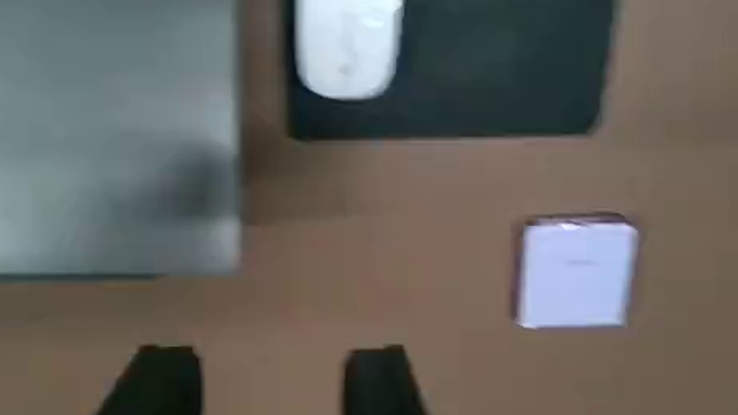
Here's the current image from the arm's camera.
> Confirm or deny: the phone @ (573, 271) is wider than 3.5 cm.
Yes
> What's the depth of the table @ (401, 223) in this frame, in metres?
0.438 m
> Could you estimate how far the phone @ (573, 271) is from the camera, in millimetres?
434 mm
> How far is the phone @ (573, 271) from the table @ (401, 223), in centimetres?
12.6 cm
